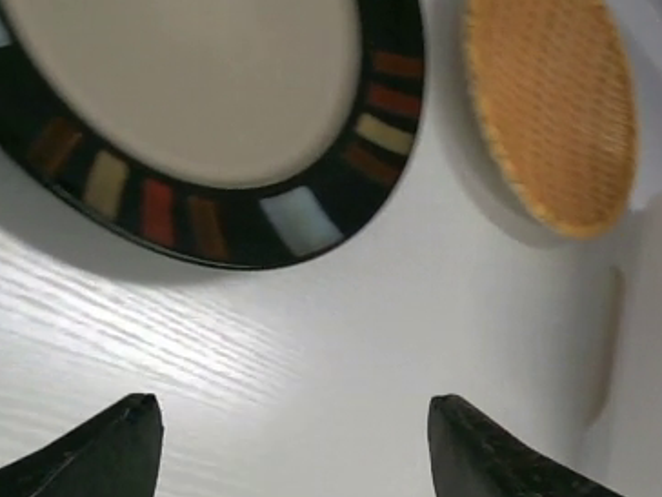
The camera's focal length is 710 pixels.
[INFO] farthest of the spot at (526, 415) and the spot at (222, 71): the spot at (526, 415)
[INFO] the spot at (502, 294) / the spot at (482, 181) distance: 6.2 cm
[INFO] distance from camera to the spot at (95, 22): 24.6 cm
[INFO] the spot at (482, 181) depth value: 39.5 cm
